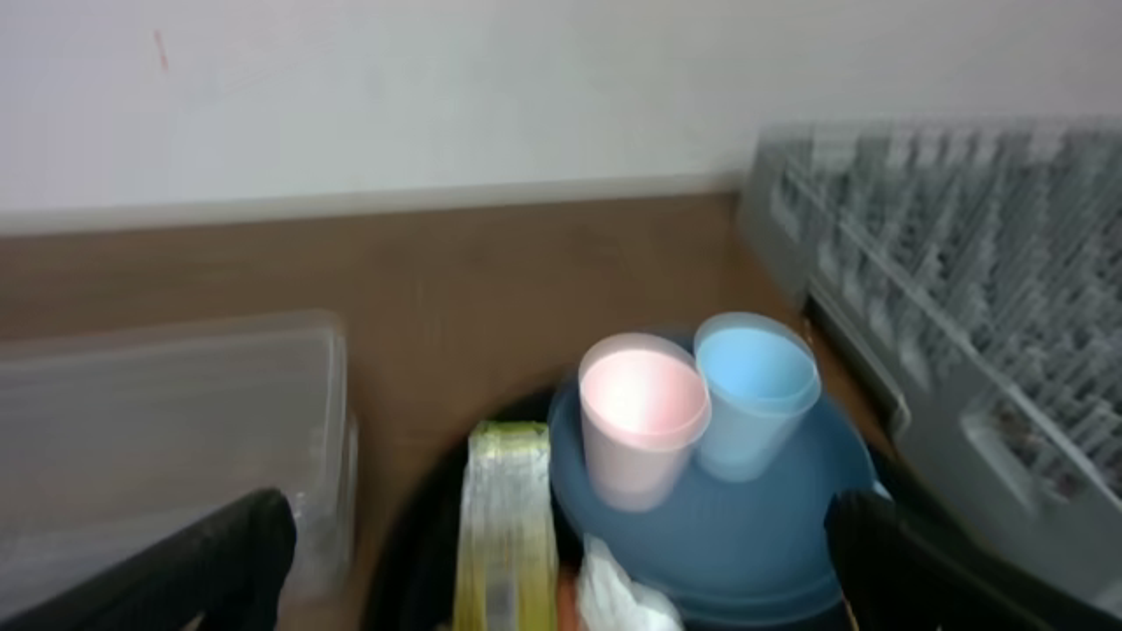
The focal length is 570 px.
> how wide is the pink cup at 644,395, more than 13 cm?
no
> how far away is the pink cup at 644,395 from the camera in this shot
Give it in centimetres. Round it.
37 cm
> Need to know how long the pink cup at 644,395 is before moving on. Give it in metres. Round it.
0.11 m
